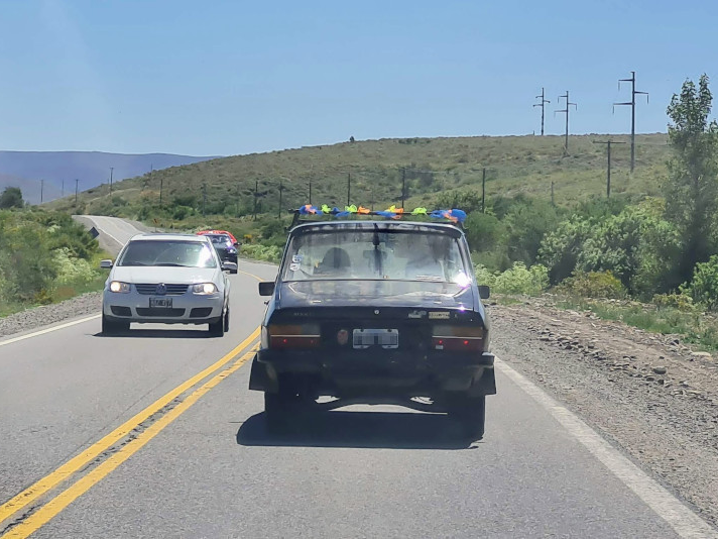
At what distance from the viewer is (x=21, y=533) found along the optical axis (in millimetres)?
6210

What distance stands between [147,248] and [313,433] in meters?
11.4

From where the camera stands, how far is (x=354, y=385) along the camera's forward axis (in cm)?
881

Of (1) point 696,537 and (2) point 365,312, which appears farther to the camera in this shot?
(2) point 365,312

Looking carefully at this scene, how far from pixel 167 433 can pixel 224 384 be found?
3.40 meters

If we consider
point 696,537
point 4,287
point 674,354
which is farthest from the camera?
point 4,287

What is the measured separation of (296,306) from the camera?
888 cm

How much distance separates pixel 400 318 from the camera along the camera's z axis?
28.8 ft

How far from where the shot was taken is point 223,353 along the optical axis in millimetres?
16440

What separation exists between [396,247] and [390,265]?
0.64ft

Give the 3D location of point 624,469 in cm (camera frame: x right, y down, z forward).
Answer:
(192, 145, 816)

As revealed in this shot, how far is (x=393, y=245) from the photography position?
10.0 m

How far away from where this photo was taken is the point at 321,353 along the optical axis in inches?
346

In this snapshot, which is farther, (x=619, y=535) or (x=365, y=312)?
(x=365, y=312)

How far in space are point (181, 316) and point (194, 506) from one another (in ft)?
40.2

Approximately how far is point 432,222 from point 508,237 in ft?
116

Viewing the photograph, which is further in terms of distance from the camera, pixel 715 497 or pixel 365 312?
pixel 365 312

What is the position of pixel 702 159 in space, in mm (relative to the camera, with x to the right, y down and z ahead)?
(10449, -3330, 34305)

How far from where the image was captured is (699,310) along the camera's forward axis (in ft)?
98.0

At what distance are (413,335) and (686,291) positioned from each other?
24.8 m

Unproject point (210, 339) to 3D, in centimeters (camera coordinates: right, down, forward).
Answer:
(-246, 116, 1881)

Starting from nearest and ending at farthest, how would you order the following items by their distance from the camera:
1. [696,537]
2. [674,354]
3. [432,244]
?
[696,537] → [432,244] → [674,354]

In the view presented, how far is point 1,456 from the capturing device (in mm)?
8418
